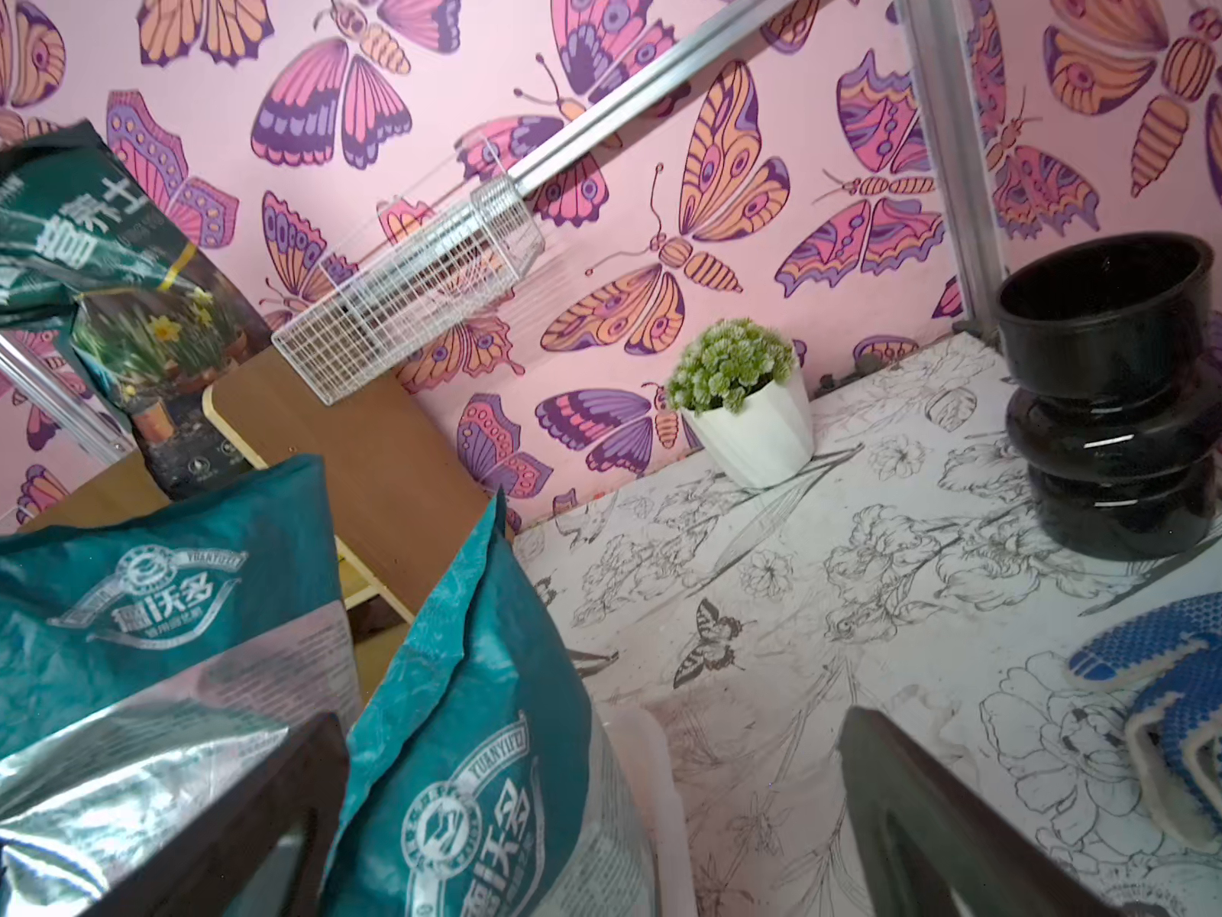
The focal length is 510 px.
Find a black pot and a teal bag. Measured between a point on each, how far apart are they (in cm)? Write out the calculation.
Black pot: pixel (1100, 332), depth ≈ 27.6 cm
Teal bag: pixel (489, 819), depth ≈ 16.1 cm
Difference across the image ≈ 34.8 cm
Depth difference = 27.6 − 16.1 = 11.5 cm
Distance = √(difference across the image² + depth difference²) = √(34.8² + 11.5²) = 36.7 cm
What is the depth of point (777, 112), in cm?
55.6
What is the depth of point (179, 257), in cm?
47.3
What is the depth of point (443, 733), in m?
0.174
